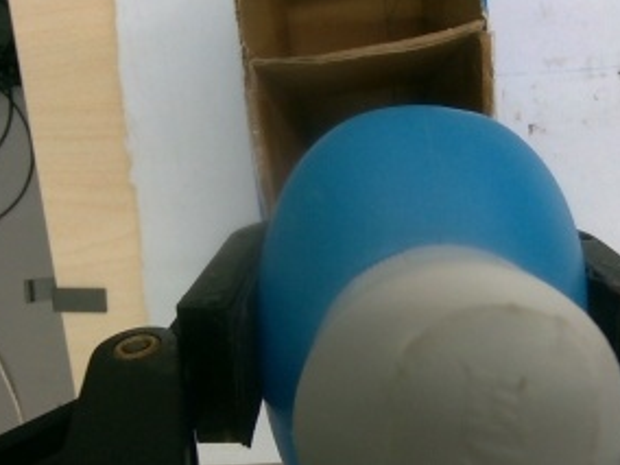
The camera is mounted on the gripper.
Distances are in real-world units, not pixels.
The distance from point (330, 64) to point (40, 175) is 307 millimeters.
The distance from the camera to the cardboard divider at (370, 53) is 179 millimeters.
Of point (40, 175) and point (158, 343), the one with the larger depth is point (40, 175).
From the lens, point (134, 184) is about 386 millimeters away.
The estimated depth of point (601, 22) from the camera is 315 millimeters.
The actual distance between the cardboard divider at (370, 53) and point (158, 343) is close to 144 millimeters.
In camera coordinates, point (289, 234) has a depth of 82 millimeters.
